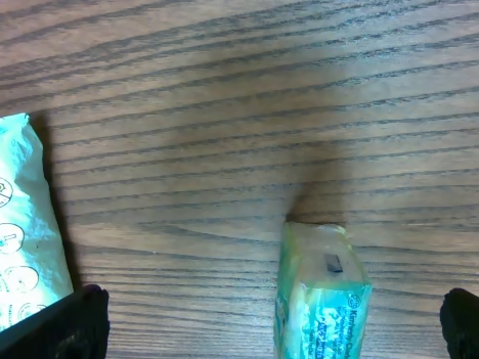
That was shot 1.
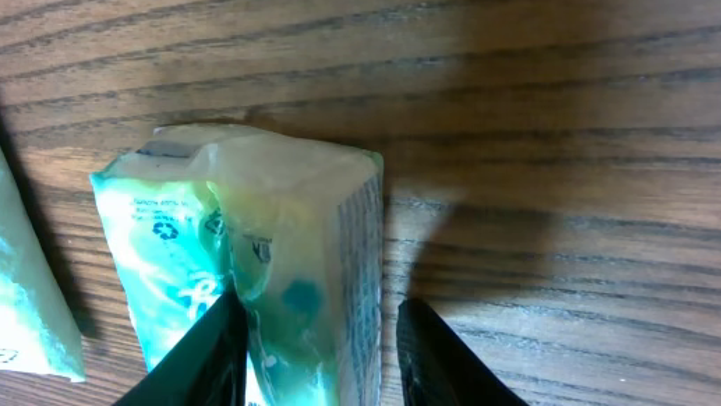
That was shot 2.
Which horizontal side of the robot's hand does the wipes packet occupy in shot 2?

left

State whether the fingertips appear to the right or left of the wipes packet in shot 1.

left

